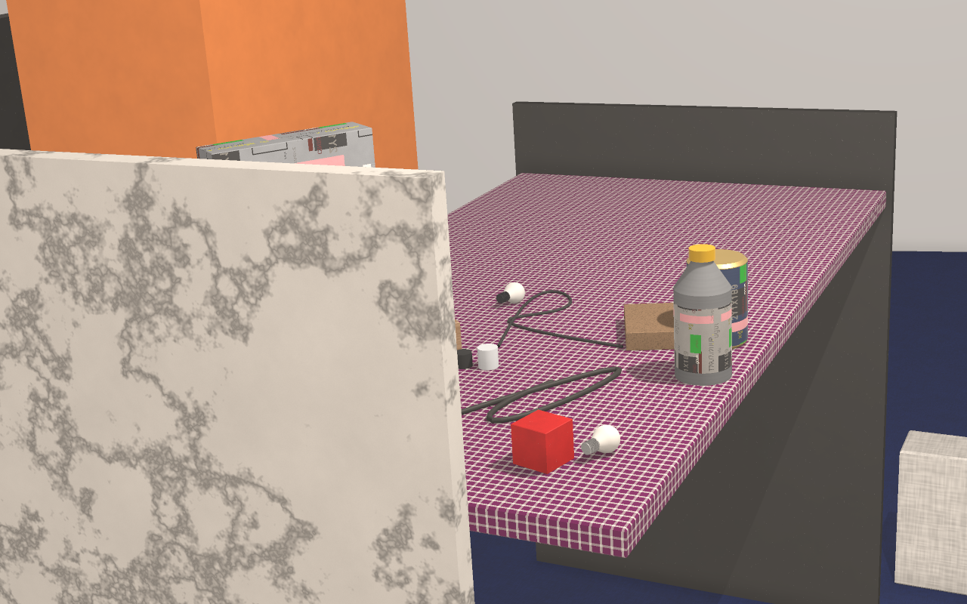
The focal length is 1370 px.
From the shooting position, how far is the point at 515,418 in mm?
1507

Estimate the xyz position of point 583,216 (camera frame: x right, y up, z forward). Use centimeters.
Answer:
(16.9, 14.5, 231.9)

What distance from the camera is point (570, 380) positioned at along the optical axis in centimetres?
160.6

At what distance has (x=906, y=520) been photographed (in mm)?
2696

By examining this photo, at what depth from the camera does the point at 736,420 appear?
8.590 ft

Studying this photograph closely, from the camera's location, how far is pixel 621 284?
6.404 ft

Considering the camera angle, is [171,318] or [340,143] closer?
[171,318]

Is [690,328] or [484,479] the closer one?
[484,479]

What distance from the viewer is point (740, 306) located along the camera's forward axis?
1665 mm

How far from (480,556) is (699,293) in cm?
154.5

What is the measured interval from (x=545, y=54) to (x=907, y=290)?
5.034 feet

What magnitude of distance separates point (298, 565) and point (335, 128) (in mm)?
789

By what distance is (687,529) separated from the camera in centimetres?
274.0

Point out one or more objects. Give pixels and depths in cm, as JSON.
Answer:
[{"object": "cap", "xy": [464, 359], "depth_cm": 166.6}]

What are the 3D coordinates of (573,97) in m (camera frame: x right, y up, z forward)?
(0.327, 0.750, 5.009)

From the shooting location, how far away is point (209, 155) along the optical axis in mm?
1564

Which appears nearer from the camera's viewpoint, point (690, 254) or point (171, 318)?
point (171, 318)

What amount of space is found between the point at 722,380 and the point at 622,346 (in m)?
0.170
